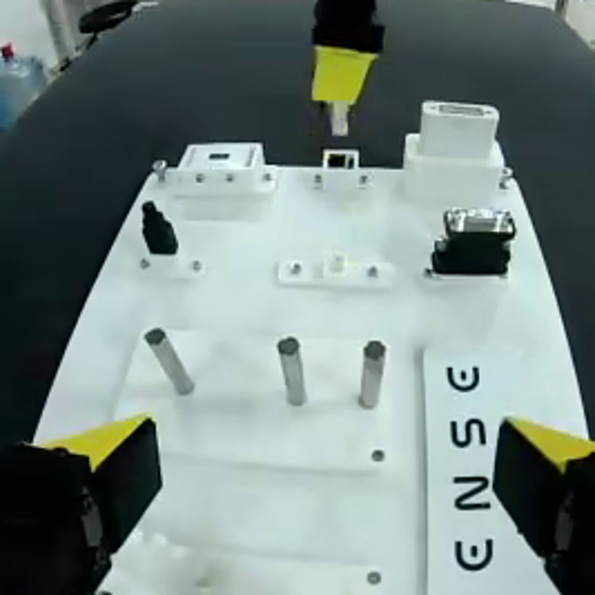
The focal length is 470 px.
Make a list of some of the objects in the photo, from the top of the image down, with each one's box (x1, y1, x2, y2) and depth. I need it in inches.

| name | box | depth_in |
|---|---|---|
| white connector block | [403, 103, 506, 207] | 10.6 |
| black connector | [143, 203, 178, 256] | 9.1 |
| metal peg | [145, 328, 194, 394] | 6.5 |
| metal peg | [276, 336, 308, 406] | 6.4 |
| metal peg | [359, 341, 386, 410] | 6.3 |

